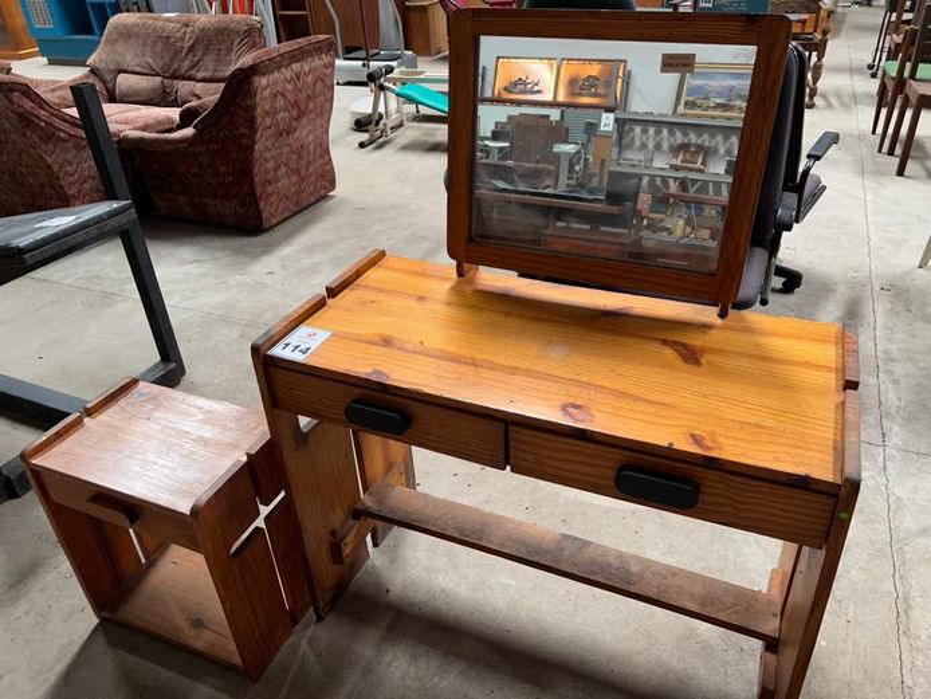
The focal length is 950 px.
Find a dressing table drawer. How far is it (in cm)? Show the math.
Pixel: (672, 485)
Edge pixels: (511, 447), (828, 522)
Span in pixels = sqrt((828 - 511)**2 + (522 - 447)**2) = 326 px
True span ~ 46.7 cm
Depth = focal length * true span / span in pixels = 950 * 46.7 / 326 = 136.1 cm
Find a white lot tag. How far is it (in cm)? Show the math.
Pixel: (299, 342)
Edge pixels: (271, 354), (329, 332)
Span in pixels = sqrt((329 - 271)**2 + (354 - 332)**2) = 62 px
True span ~ 10.4 cm
Depth = focal length * true span / span in pixels = 950 * 10.4 / 62 = 159.4 cm
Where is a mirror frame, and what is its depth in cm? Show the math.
Pixel: (616, 31)
Edge pixels: (450, 149), (772, 130)
Span in pixels = sqrt((772 - 450)**2 + (149 - 130)**2) = 323 px
True span ~ 51.1 cm
Depth = focal length * true span / span in pixels = 950 * 51.1 / 323 = 150.3 cm
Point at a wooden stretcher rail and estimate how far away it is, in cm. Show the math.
Pixel: (576, 561)
Edge pixels: (366, 497), (777, 621)
Span in pixels = sqrt((777 - 366)**2 + (621 - 497)**2) = 429 px
True span ~ 81.0 cm
Depth = focal length * true span / span in pixels = 950 * 81.0 / 429 = 179.4 cm
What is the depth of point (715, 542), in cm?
215.9
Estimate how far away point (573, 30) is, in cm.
147.1
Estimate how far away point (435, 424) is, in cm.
149.7
